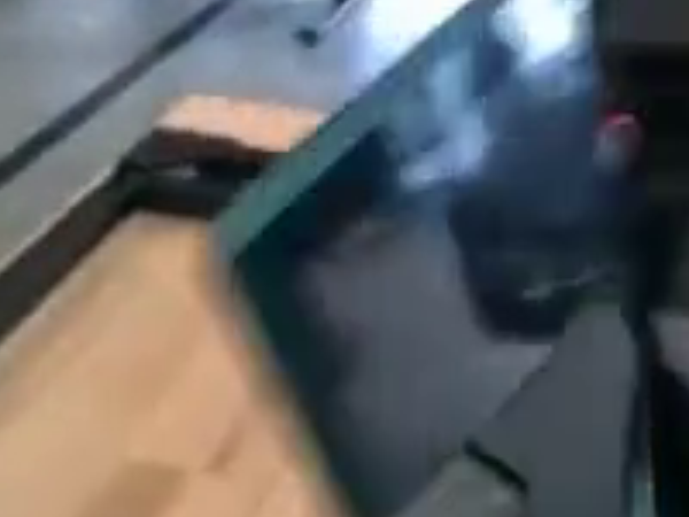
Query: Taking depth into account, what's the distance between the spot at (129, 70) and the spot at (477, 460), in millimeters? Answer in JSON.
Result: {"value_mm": 3219}
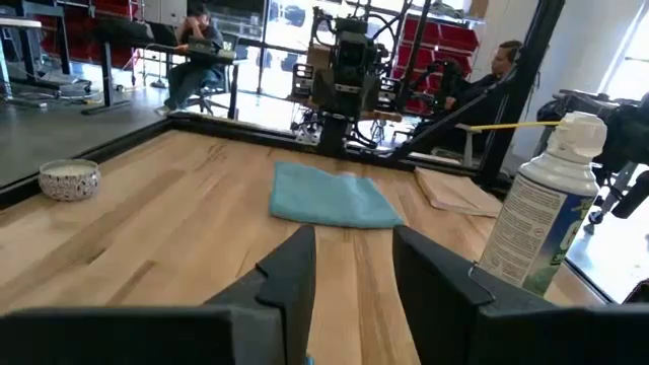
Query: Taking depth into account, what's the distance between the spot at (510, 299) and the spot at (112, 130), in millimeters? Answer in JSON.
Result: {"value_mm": 3496}
